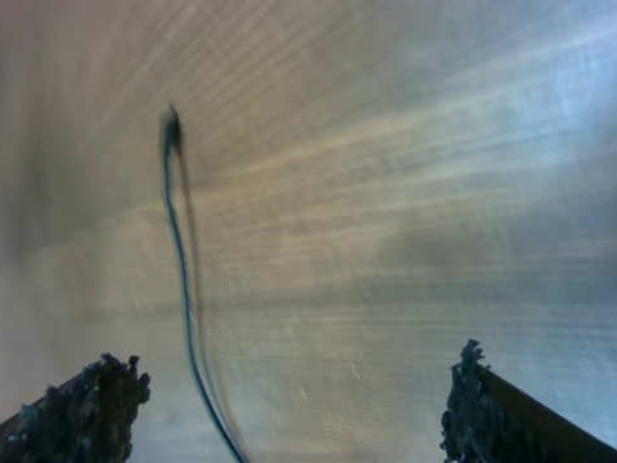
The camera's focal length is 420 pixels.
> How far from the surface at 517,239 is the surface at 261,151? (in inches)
roughly 5.1 inches
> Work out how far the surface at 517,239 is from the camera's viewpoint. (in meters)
Roughly 0.157 meters from the viewpoint.
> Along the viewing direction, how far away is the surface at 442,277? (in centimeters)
That's 17.7 centimeters.
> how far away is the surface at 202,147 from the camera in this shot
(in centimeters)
That's 24.9 centimeters.
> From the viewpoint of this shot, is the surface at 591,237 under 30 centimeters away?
Yep
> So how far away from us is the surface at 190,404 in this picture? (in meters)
0.314 meters, roughly.
